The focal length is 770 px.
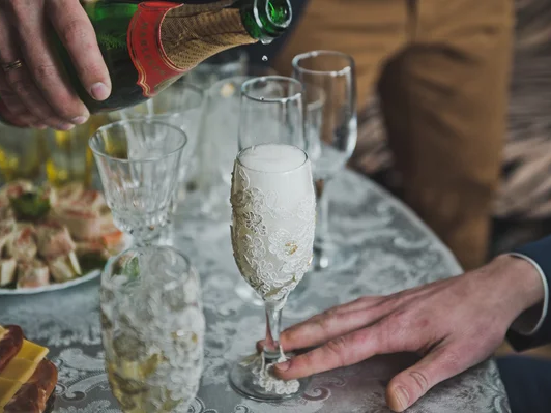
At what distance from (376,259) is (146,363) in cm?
49

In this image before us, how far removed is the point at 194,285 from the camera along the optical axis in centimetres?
60

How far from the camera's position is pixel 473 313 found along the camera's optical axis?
0.80 m

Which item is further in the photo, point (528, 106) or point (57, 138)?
point (528, 106)

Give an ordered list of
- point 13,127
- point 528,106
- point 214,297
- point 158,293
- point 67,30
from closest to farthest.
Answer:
point 158,293, point 67,30, point 214,297, point 13,127, point 528,106

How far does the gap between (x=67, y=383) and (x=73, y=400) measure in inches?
1.1

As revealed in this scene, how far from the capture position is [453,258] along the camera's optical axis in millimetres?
1015

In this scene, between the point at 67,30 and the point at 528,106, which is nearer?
the point at 67,30

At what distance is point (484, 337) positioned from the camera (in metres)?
0.79

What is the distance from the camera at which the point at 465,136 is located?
2008 millimetres

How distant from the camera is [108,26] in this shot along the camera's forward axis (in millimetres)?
881

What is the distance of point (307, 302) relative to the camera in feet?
3.03

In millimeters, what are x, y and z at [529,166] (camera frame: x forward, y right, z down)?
(2049, 684, -109)

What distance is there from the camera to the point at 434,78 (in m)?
1.98

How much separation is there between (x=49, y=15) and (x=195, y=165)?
1.28ft

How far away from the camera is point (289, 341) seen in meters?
0.80

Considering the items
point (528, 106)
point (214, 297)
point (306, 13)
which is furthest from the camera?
point (528, 106)

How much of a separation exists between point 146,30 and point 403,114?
4.39ft

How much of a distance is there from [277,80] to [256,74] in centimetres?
67

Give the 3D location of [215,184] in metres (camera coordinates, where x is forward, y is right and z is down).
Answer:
(1.17, -0.09, -0.03)

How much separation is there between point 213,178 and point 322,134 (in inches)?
9.0

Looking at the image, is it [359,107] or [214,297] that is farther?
[359,107]

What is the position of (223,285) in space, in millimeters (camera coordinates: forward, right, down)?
(958, -65, 98)
